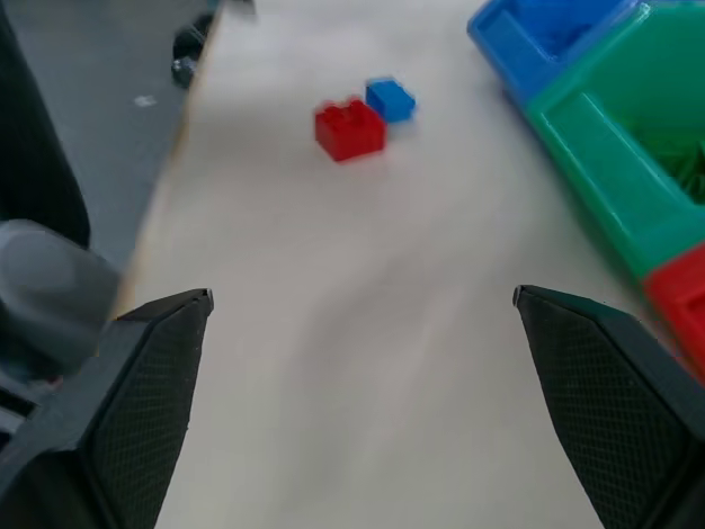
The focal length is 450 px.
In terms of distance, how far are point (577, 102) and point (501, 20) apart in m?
0.103

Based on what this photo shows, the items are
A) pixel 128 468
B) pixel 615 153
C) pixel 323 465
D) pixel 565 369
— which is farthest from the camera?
pixel 615 153

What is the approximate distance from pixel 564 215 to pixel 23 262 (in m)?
0.360

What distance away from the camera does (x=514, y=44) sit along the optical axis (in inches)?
10.53

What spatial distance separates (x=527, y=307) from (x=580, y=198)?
162mm

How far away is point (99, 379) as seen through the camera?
0.199 feet

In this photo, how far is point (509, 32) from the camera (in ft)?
0.902

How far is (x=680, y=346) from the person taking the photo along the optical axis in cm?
17.2

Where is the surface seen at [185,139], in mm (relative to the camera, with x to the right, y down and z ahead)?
(-100, -76, 265)

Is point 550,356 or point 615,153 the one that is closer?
point 550,356

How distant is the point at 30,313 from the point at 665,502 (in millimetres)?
375

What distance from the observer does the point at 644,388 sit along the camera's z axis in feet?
0.206

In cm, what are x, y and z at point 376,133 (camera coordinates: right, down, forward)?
(1.4, -7.5, 25.3)

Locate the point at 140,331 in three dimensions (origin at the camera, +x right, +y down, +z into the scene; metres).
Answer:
(-0.034, 0.011, 0.071)

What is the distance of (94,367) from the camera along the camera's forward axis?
0.063 m

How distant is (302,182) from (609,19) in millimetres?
174

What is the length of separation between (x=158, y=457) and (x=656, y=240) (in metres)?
0.183

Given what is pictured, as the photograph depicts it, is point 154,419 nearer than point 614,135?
Yes

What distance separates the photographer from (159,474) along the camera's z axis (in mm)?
70

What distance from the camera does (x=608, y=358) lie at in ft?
0.229

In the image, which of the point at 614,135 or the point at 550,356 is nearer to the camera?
the point at 550,356

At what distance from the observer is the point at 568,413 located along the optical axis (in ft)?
0.267

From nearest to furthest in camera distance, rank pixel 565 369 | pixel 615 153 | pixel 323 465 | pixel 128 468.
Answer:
pixel 128 468 → pixel 565 369 → pixel 323 465 → pixel 615 153
